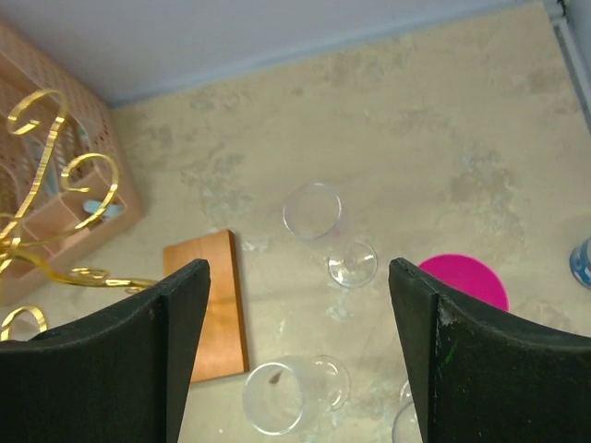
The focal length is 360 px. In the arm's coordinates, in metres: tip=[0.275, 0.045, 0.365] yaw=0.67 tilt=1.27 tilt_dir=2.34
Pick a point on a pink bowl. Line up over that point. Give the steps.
Pink bowl: at (466, 274)
Spot straight below the gripper: (383, 330)
Offset right in the image ≈ 0.089 m
Offset up in the image ≈ 0.032 m
Image right, in the arm's axes = (cos(yaw), sin(yaw)) = (cos(0.67), sin(0.67)) = (0.784, 0.621)
Image up, in the arm's axes = (-sin(yaw), cos(yaw)) = (-0.621, 0.784)
Move = offset right × image right + offset up × image up = 0.089 × (0.784, 0.621) + 0.032 × (-0.621, 0.784) = (0.050, 0.080) m
Target = tip + move = (0.275, 0.045) + (0.050, 0.080) = (0.325, 0.125) m
Length of the move = √(0.050² + 0.080²) = 0.094 m
Lined up before the move (within 0.02 m)? 0.094 ≥ 0.02, so no
